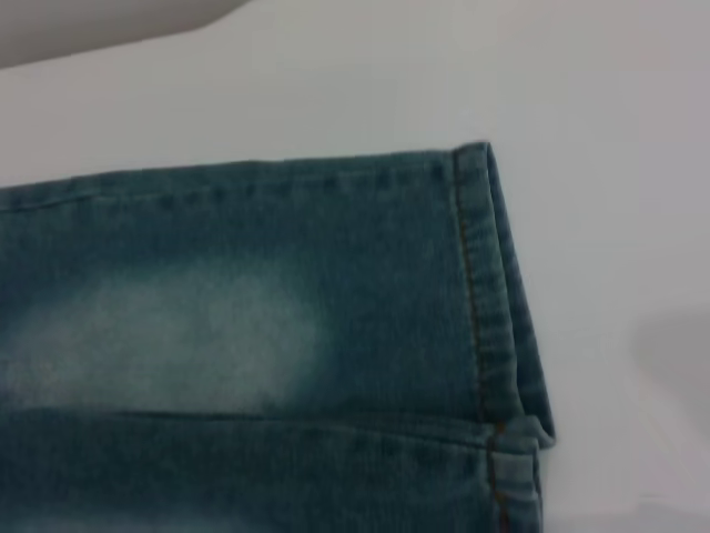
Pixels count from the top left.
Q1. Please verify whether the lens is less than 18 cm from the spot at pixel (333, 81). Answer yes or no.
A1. No

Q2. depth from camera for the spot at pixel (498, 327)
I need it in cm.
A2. About 29 cm

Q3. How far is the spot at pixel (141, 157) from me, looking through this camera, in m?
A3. About 0.40 m

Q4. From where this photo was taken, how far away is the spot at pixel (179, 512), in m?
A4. About 0.27 m

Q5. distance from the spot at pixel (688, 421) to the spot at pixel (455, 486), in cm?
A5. About 9 cm

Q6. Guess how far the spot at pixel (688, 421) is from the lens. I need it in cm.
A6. About 26 cm

